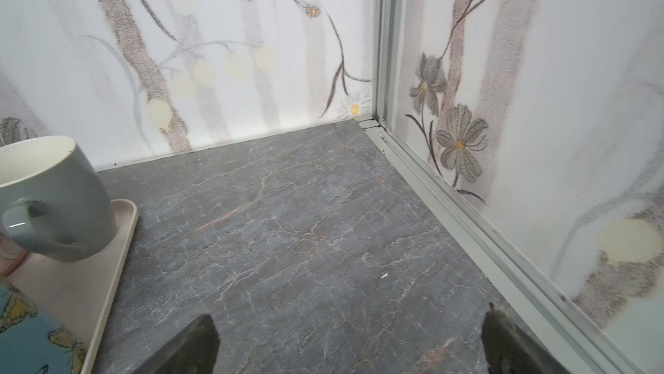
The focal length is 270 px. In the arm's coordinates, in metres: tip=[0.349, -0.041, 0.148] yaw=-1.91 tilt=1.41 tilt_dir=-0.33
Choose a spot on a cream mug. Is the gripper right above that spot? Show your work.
Cream mug: at (40, 195)
Spot straight below the gripper: below the picture
Gap right in the picture ≈ -0.254 m
Gap up in the picture ≈ 0.126 m
Picture right, in the arm's axes = (cos(yaw), sin(yaw)) = (cos(-1.91), sin(-1.91)) = (-0.333, -0.943)
Picture up, in the arm's axes = (-sin(yaw), cos(yaw)) = (0.943, -0.333)
Move = gap right × picture right + gap up × picture up = -0.254 × (-0.333, -0.943) + 0.126 × (0.943, -0.333) = (0.203, 0.198) m
Goal = tip + move = (0.349, -0.041) + (0.203, 0.198) = (0.552, 0.157) m
Length of the move = √(0.203² + 0.198²) = 0.284 m
Lined up (within 0.02 m)? 0.284 ≥ 0.02, so no
